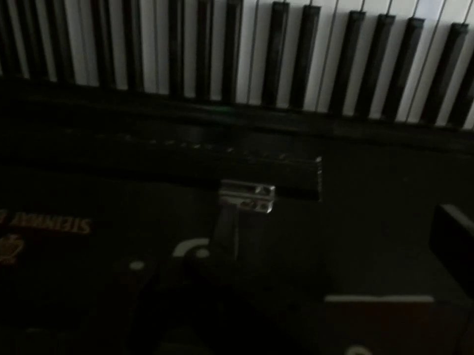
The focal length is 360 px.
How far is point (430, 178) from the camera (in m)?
0.32
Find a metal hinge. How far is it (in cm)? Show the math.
Position in the image: (248, 196)
Endpoints: (218, 191), (275, 200)
Size in pixels = √((275 − 218)² + (200 − 191)²) = 58 px
Actual size ≈ 4.7 cm
Depth = focal length × actual size / size in pixels = 360 × 4.7 / 58 = 29.2 cm
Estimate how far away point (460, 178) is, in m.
0.32
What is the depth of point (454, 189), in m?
0.31
